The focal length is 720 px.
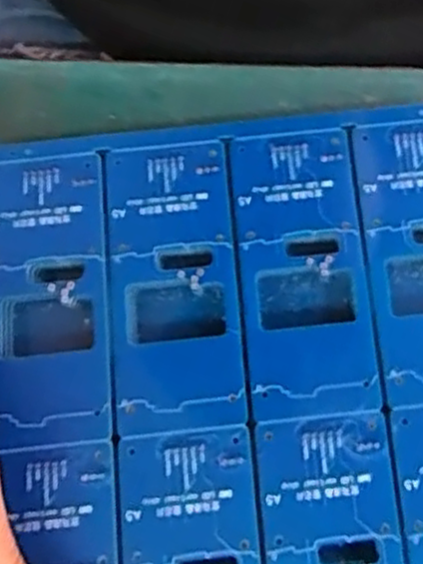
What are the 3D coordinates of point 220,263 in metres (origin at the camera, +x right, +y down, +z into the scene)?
(0.003, -0.007, 0.228)

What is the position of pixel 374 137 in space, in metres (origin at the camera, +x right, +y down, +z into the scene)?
(0.054, -0.048, 0.229)

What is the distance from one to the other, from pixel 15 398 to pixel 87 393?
0.021 metres

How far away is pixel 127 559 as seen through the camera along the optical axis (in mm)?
221

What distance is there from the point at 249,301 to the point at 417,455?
2.62 inches

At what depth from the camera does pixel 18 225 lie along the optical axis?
9.25 inches

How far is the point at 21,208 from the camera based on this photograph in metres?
0.236

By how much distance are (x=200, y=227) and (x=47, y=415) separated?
0.236 feet

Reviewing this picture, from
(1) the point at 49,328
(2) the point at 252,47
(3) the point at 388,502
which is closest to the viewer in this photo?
(3) the point at 388,502

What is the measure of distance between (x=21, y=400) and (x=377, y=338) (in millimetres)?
109

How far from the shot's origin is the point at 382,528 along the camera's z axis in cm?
21.5

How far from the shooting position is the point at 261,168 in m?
0.230

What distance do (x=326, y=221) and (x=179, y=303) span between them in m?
0.056

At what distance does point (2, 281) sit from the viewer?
234 mm

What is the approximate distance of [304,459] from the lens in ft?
0.718

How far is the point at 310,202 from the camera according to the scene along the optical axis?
22.8 centimetres

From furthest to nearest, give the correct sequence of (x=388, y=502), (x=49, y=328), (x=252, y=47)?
(x=252, y=47)
(x=49, y=328)
(x=388, y=502)

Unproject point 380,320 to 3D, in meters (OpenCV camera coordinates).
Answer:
(0.053, 0.011, 0.223)

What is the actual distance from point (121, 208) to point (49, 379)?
5.6cm

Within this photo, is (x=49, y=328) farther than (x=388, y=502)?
Yes

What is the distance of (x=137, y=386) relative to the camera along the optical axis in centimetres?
22.6

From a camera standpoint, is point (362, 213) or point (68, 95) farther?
point (68, 95)
